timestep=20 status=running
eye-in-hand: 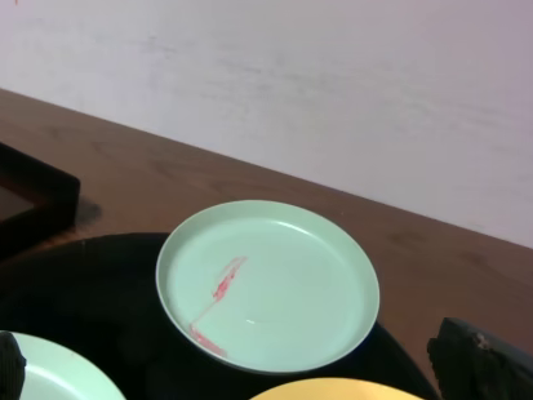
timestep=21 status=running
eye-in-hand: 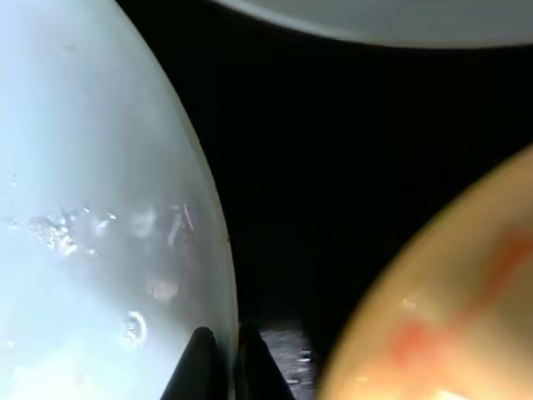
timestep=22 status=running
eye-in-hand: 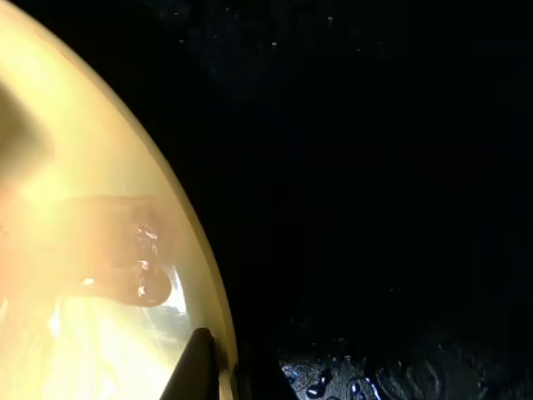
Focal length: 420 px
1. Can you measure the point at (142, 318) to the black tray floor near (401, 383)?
About 62 millimetres
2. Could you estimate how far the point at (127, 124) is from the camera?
About 96 millimetres
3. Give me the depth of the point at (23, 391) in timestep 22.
About 110 millimetres
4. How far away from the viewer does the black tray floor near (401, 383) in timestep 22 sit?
About 98 millimetres
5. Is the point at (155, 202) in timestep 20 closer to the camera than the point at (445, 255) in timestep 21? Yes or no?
No
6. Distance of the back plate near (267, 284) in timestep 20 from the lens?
About 365 millimetres
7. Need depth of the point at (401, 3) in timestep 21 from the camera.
About 92 millimetres
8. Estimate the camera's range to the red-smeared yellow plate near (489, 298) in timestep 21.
About 100 millimetres
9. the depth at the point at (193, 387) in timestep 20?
About 276 millimetres
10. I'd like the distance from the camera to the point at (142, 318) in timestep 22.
About 101 millimetres
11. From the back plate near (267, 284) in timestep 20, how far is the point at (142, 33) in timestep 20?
About 441 millimetres
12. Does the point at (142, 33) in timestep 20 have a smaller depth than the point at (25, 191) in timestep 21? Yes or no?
No
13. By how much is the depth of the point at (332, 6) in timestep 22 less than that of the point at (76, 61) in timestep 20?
576 millimetres
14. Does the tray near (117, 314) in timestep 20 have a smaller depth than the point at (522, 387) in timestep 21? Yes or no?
No
